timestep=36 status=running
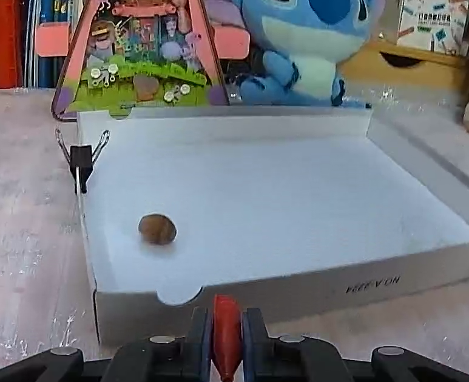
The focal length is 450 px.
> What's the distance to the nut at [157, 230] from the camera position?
About 26.9 cm.
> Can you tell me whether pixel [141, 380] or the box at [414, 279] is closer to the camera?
It's pixel [141, 380].
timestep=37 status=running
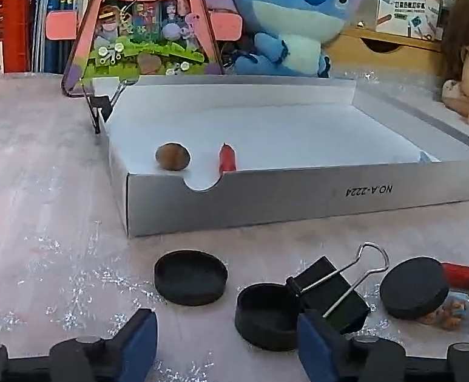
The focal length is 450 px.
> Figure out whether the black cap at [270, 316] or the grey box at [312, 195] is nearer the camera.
Looks like the black cap.
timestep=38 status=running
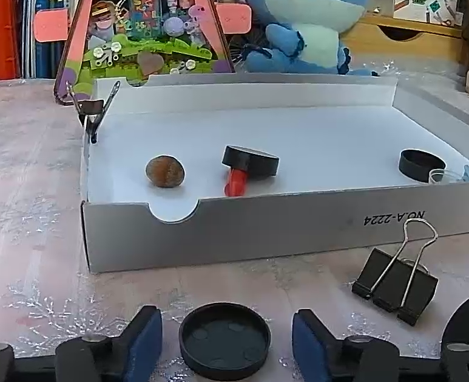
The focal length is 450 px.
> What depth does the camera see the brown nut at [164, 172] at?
Around 25.9 cm.
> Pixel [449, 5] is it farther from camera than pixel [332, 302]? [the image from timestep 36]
yes
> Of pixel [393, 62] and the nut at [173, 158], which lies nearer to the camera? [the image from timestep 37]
The nut at [173, 158].
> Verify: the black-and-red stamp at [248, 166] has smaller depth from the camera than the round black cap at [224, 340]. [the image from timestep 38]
no
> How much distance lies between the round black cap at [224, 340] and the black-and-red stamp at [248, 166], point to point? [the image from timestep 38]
Around 12.6 cm.
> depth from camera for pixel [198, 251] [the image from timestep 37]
Close to 22.0 cm.
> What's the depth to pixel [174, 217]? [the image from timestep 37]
Roughly 23.4 cm from the viewpoint.
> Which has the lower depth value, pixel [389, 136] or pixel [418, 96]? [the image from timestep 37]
Pixel [389, 136] is the nearer one.
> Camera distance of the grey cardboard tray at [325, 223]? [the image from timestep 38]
Estimated at 20.8 cm.
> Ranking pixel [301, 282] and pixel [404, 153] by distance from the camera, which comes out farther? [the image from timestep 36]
It would be pixel [404, 153].
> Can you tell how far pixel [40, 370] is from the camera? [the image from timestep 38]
About 8.7 cm.
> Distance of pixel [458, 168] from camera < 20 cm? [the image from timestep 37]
no
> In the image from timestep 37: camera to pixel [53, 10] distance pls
Roughly 52.6 cm.
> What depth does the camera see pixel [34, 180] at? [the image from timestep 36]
32.3 cm or so.
